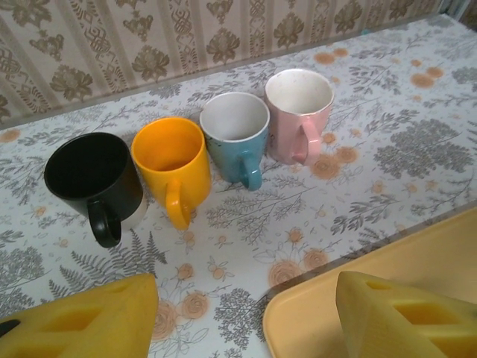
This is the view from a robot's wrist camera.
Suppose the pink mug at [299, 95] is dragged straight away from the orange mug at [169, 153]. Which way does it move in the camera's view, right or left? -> right
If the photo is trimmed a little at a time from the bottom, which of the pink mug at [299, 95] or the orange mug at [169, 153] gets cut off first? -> the orange mug
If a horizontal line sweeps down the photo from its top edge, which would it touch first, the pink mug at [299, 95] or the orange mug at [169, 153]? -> the pink mug
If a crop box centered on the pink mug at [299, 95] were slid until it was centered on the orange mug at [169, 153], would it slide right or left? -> left
